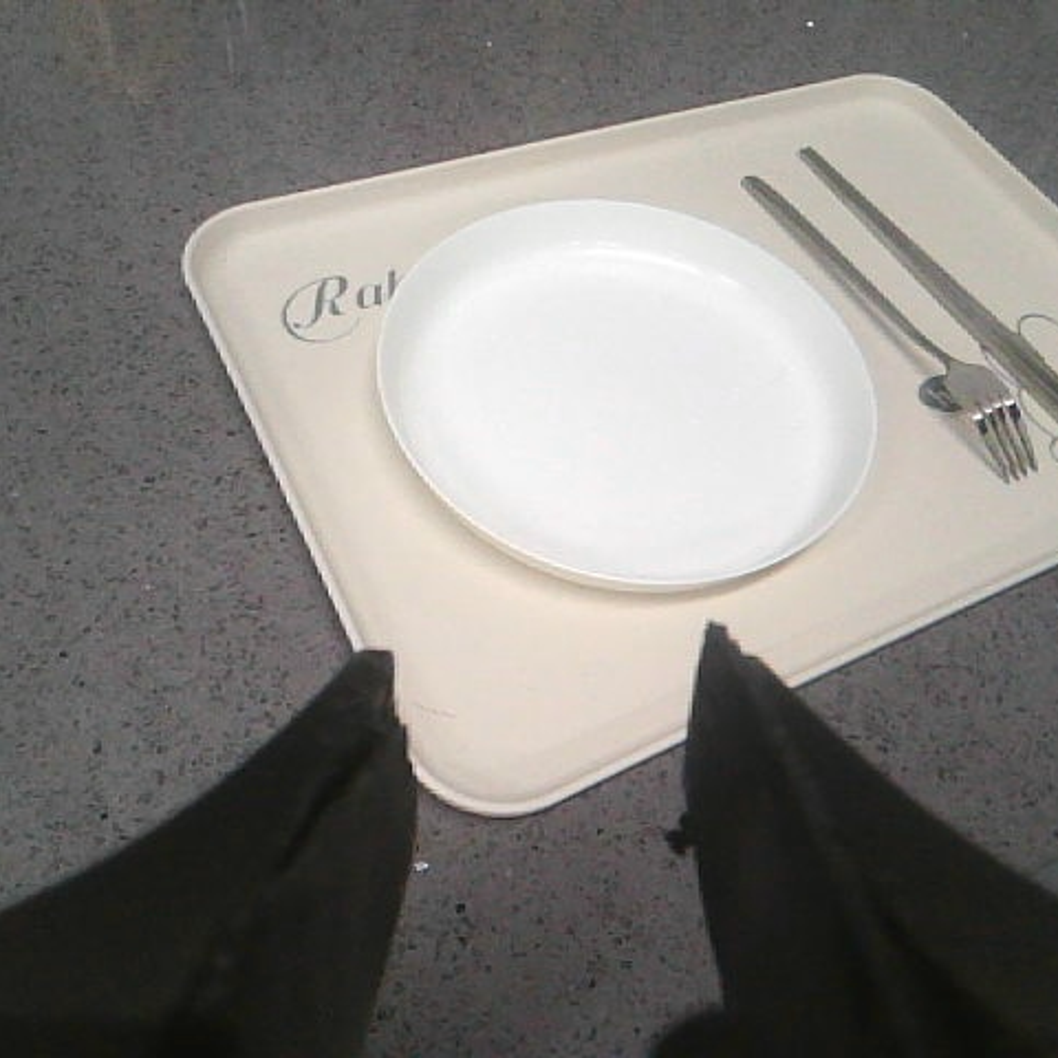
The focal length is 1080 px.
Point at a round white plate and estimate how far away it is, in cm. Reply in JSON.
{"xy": [622, 391], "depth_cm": 40.6}
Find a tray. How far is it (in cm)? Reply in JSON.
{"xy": [545, 682], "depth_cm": 33.5}
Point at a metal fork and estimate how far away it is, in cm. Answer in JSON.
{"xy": [981, 395], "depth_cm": 42.7}
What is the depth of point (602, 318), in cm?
42.7
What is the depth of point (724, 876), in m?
0.107
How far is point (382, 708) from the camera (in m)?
0.105
